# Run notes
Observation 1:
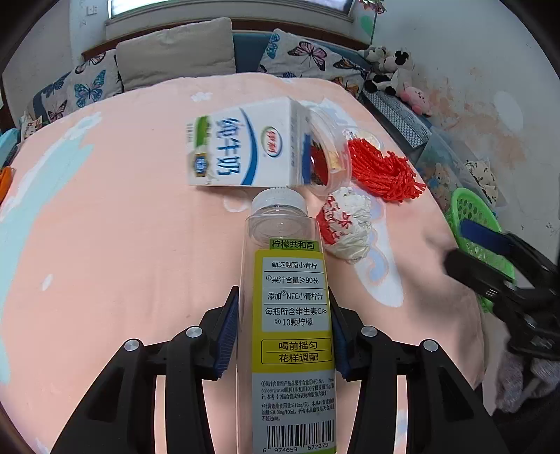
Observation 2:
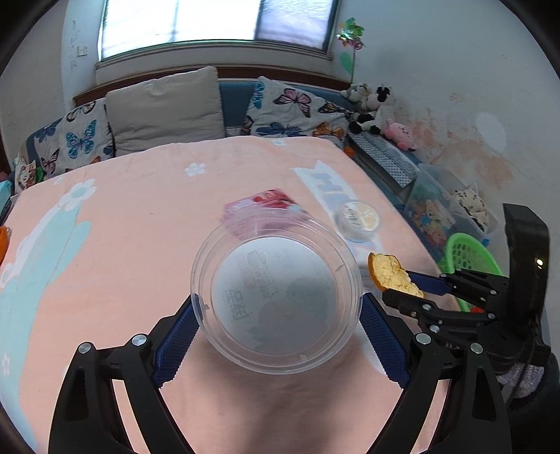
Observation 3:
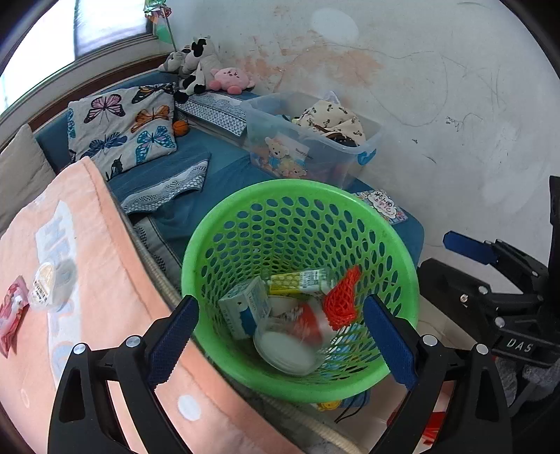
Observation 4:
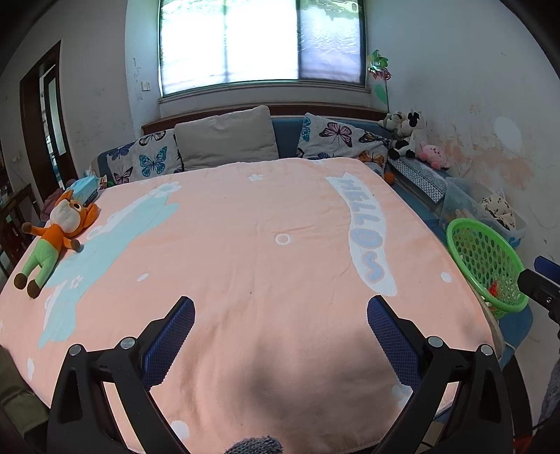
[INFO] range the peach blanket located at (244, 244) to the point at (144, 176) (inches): 45.4
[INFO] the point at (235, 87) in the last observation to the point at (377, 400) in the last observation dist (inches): 83.9
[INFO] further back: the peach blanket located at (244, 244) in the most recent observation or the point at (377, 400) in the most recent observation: peach blanket located at (244, 244) in the most recent observation
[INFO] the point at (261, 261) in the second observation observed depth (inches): 4.7
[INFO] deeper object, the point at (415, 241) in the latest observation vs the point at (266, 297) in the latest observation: point at (415, 241) in the latest observation
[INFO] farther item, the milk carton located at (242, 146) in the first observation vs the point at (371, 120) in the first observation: point at (371, 120) in the first observation
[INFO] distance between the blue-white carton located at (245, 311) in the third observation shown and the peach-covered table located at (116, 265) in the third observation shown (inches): 6.8
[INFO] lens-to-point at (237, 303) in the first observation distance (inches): 4.2
